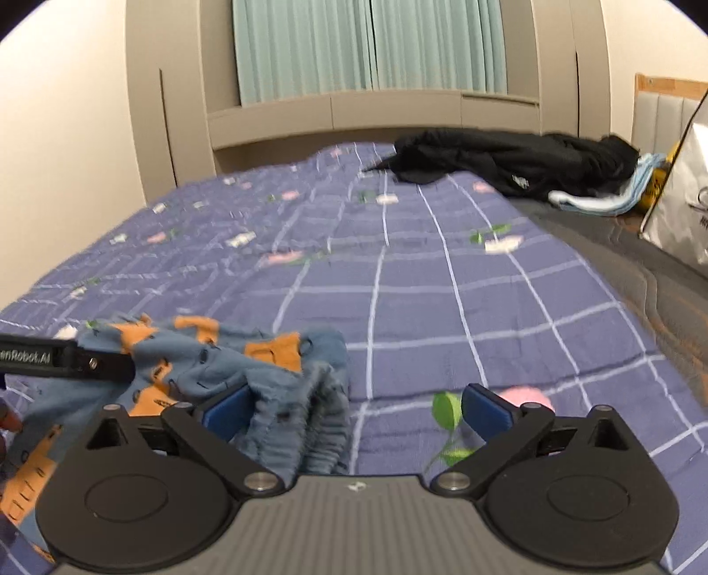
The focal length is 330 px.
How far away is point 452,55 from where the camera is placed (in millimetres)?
1578

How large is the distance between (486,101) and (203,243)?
1.634 metres

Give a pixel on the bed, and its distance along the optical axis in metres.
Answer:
[443,274], 0.292 metres

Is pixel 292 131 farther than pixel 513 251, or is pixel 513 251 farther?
pixel 292 131

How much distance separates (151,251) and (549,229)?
2.228ft

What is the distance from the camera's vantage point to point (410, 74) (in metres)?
1.679

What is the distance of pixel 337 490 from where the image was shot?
5.4cm

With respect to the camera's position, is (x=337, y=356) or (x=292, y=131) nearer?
(x=337, y=356)

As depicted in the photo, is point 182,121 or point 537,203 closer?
point 537,203

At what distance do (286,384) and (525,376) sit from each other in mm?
140

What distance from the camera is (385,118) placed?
1481mm

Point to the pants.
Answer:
[208,354]

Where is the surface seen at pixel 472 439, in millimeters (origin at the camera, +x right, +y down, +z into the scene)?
(56, 65, 144)

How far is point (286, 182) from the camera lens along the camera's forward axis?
821 mm

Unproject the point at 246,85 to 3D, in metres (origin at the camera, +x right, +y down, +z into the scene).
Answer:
(-0.742, -1.478, 1.723)

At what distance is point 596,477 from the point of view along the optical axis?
0.047 metres

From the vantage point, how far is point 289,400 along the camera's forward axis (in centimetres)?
13.1

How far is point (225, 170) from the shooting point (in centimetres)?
168.3

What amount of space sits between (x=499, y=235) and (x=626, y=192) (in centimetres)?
58.5
